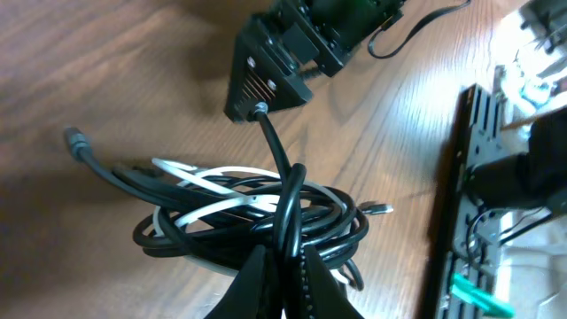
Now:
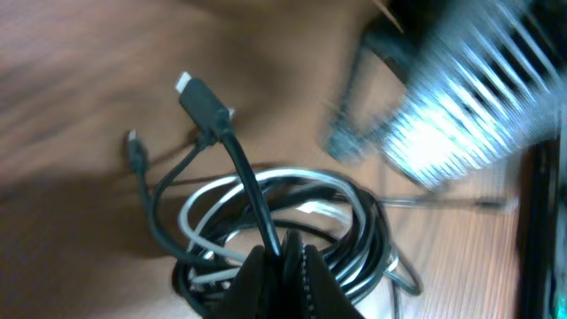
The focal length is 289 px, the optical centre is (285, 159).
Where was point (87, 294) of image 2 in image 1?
[13, 285]
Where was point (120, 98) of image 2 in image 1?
[45, 117]
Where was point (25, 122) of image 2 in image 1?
out of view
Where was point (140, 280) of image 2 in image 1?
[64, 270]
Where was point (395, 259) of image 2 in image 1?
hidden
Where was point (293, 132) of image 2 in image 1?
[212, 135]
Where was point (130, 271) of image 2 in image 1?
[55, 263]
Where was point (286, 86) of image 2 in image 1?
[206, 95]
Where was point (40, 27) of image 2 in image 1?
out of view
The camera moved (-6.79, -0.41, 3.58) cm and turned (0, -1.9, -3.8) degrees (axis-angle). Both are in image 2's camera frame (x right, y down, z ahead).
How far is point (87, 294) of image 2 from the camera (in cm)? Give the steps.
Match in image 1: (13, 285)
Lens distortion: small
Without the rotation = (13, 285) rotated by (0, 1.9, 3.8) degrees = (23, 264)
Parallax in x = 23 - 87 = -64 px
Pixels from centre = 23 - 285 = -262 px
Depth = (focal length × move right - pixels from centre × move ahead) / parallax = (289 × (-6.79) - (-262) × 3.58) / (-64) = (-1962.31 - (-937.96)) / (-64) = -1024.35 / (-64) = 16.0 cm
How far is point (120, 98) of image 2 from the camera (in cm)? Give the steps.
Match in image 1: (45, 117)
Lens distortion: small
Without the rotation = (45, 117) rotated by (0, 1.9, 3.8) degrees = (64, 103)
Parallax in x = 64 - 120 = -56 px
Pixels from centre = 64 - 285 = -221 px
Depth = (focal length × move right - pixels from centre × move ahead) / parallax = (289 × (-6.79) - (-221) × 3.58) / (-56) = (-1962.31 - (-791.18)) / (-56) = -1171.13 / (-56) = 20.9 cm
